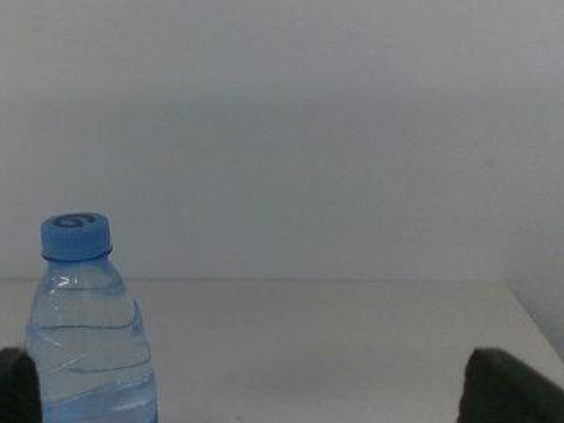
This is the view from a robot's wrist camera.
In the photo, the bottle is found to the left of the gripper.
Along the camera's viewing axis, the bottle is 12.7 in out.
